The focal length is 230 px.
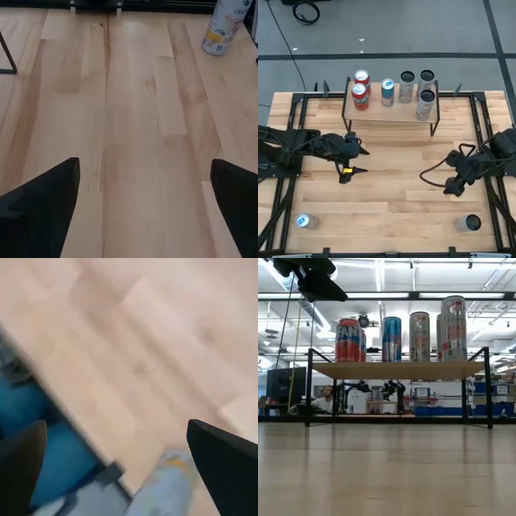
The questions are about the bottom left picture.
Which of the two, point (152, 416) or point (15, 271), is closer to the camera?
point (152, 416)

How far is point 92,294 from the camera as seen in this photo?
333 mm

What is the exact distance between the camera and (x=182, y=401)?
0.314m

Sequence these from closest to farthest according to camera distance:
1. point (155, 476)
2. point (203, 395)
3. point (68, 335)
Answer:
point (155, 476) < point (203, 395) < point (68, 335)

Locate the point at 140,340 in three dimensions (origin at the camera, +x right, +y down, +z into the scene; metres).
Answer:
(0.015, -0.062, 0.319)

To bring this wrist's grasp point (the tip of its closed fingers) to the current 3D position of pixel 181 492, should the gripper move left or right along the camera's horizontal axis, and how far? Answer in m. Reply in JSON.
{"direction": "right", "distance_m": 0.060}

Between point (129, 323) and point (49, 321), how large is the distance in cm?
14.6

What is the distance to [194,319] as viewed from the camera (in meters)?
0.287

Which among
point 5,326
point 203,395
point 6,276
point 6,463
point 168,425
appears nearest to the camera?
point 6,463

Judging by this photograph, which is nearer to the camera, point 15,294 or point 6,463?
point 6,463

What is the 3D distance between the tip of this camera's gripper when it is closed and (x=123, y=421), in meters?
0.250

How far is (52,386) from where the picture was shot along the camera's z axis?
0.401m

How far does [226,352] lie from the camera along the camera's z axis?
28.2cm

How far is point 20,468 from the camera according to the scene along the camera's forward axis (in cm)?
7.4

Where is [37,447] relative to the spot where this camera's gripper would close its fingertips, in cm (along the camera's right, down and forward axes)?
(-3.2, 0.5, -2.1)

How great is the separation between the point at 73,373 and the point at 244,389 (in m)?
0.242

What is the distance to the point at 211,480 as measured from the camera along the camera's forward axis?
0.094 metres

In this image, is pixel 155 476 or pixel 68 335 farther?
pixel 68 335

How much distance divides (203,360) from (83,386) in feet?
0.606

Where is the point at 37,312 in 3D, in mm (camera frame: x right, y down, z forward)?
(-157, -129, 380)

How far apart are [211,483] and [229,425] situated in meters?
0.222

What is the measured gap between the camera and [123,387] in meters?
0.345

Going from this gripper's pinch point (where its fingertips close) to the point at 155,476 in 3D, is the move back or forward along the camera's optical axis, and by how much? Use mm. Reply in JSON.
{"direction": "forward", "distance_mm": 165}

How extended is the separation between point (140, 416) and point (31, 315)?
0.836 ft

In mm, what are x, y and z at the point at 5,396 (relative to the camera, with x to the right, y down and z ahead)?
(-423, 33, 745)

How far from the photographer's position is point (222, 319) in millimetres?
276

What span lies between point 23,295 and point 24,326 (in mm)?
53
